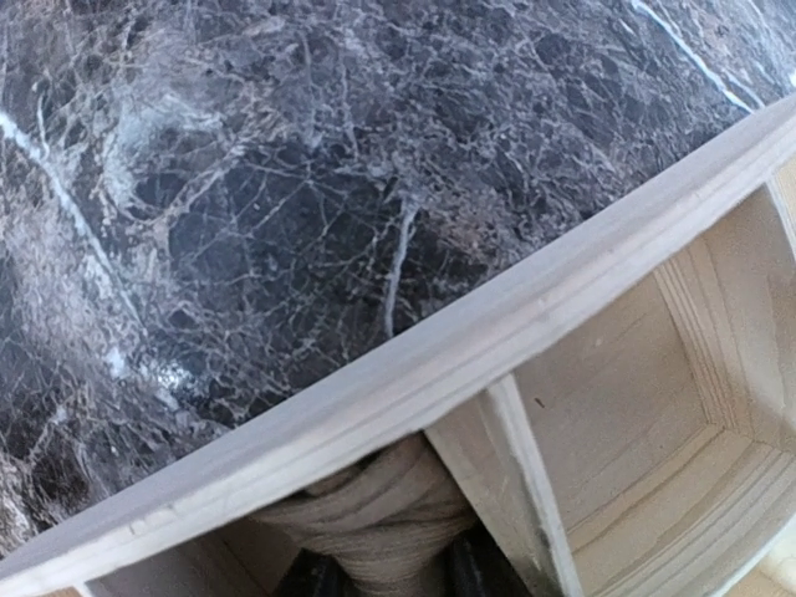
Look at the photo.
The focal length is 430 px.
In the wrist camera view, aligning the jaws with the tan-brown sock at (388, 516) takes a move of 0.2 cm to the left and 2.1 cm up.
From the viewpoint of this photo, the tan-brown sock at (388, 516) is 6.9 cm away.
